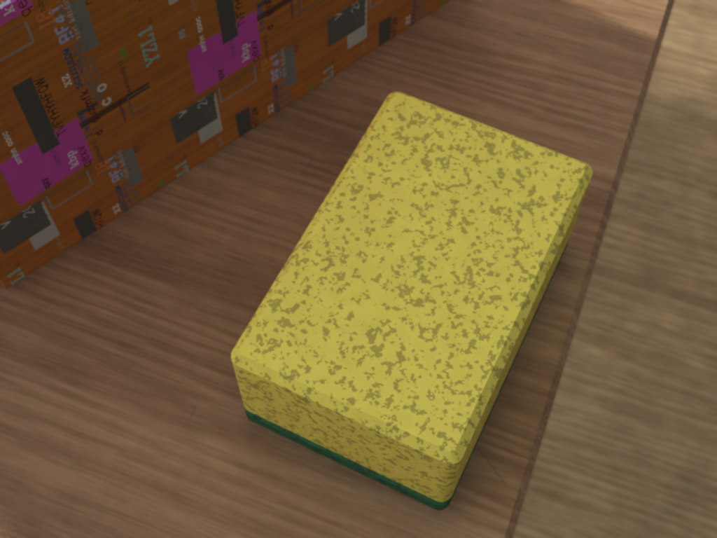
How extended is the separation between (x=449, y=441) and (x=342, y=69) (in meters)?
0.141

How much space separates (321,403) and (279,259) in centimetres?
6.9

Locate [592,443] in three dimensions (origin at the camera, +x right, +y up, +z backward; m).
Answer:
(0.248, -0.184, -1.054)

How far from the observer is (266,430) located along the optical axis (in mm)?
253

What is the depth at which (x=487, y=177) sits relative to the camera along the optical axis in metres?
0.245

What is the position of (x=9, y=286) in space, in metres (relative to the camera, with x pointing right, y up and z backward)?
(-0.095, -0.005, -0.272)

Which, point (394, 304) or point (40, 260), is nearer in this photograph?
point (394, 304)

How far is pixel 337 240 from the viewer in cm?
23.6

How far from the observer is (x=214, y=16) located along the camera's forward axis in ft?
0.826

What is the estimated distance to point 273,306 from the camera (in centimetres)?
22.7

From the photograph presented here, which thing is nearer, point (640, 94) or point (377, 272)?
point (377, 272)

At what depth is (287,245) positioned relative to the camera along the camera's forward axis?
11.01 inches

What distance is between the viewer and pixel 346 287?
23.0 cm

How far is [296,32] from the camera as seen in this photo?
0.280 m

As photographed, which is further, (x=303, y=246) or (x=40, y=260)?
(x=40, y=260)

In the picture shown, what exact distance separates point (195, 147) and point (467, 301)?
10.1 centimetres

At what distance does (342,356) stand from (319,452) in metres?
0.037
